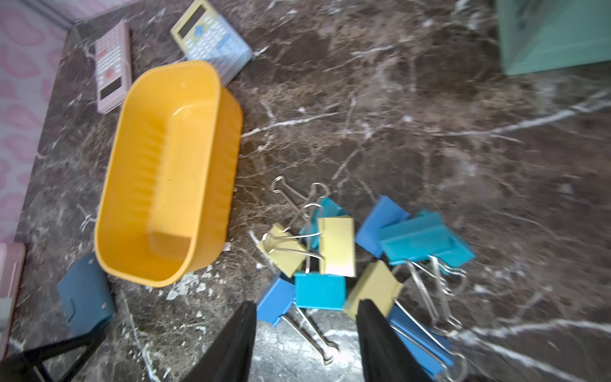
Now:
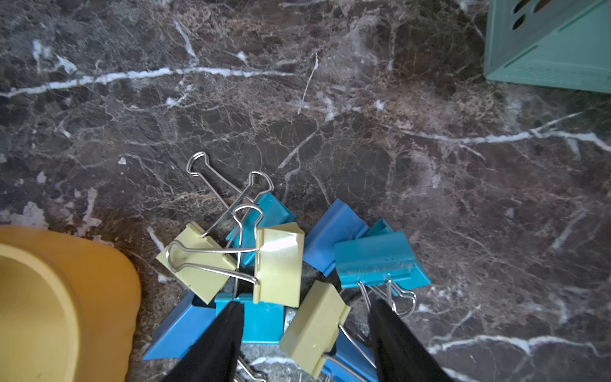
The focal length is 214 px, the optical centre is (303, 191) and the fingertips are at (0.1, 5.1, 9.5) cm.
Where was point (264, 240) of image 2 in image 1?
[324, 226]
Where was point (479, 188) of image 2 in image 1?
[522, 170]
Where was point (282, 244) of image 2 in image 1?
[337, 226]
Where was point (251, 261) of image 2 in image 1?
[317, 245]
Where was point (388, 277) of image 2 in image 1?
[430, 252]
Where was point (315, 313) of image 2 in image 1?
[368, 282]
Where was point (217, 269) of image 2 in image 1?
[294, 250]
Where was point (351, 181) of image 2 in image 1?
[391, 181]
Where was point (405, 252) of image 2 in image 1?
[439, 227]
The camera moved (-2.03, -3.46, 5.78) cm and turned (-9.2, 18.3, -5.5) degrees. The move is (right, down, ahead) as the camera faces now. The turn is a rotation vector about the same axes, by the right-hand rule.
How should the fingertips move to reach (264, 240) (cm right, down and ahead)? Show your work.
Same point in image 1: (324, 226)
Lens distortion: small
Without the rotation = (324, 226) rotated by (9.2, -18.3, 5.5) degrees = (253, 190)
Disparity in y = 190 - 240 = -50 px
Pixels from centre = 190 - 191 = -1 px
Depth = (focal length * move down - pixels from centre * move ahead) / disparity = (214 * (-3.46) - (-1) * 5.78) / (-50) = (-740.44 - (-5.78)) / (-50) = -734.66 / (-50) = 14.7 cm
Right of the camera ~ -2.7 cm
Down from the camera ~ 3.1 cm
From the fingertips = (right, down, depth) - fingertips = (-2.7, 3.1, 14.7) - (0.1, 5.1, 9.5) = (-2.8, -2.0, 5.2) cm
Would closing now pinch that exact spot? no
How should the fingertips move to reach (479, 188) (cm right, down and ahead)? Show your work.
Same point in image 1: (522, 170)
Lens distortion: small
Without the rotation = (522, 170) rotated by (9.2, -18.3, 5.5) degrees = (418, 157)
Disparity in x = 418 - 479 = -61 px
Pixels from centre = 418 - 303 = 115 px
Depth = (focal length * move right - pixels from centre * move ahead) / disparity = (214 * (-2.03) - 115 * 5.78) / (-61) = (-434.42 - 664.7) / (-61) = -1099.12 / (-61) = 18.0 cm
Right of the camera = (x - centre x) * depth / focal length = (479 - 303) * 18.0 / 214 = 14.8 cm
Down from the camera = (y - centre y) * depth / focal length = (188 - 191) * 18.0 / 214 = -0.3 cm
From the fingertips = (right, down, depth) - fingertips = (14.8, -0.3, 18.0) - (0.1, 5.1, 9.5) = (14.7, -5.4, 8.5) cm
Would closing now pinch that exact spot? no
